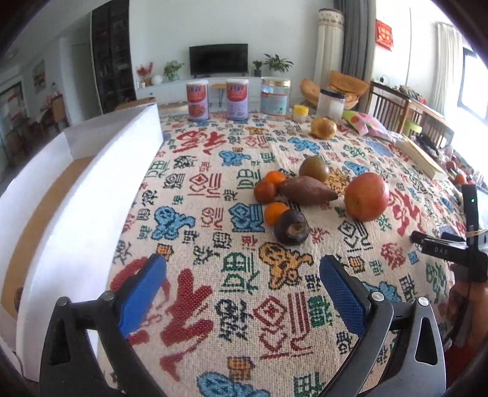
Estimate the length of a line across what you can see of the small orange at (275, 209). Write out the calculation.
True size: about 3.1 cm
Edge pixels: (265, 221), (282, 202)
Size in the image = sqrt((282 - 265)^2 + (221 - 202)^2) = 25 px
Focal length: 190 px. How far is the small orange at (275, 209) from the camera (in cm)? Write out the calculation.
Distance = focal length * true size / size in the image = 190 * 3.1 / 25 = 23.6 cm
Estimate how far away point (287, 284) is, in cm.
17.7
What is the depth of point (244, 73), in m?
2.36
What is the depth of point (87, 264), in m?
0.14
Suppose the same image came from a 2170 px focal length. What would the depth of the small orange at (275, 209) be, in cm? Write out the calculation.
Distance = focal length * true size / size in the image = 2170 * 3.1 / 25 = 269.1 cm
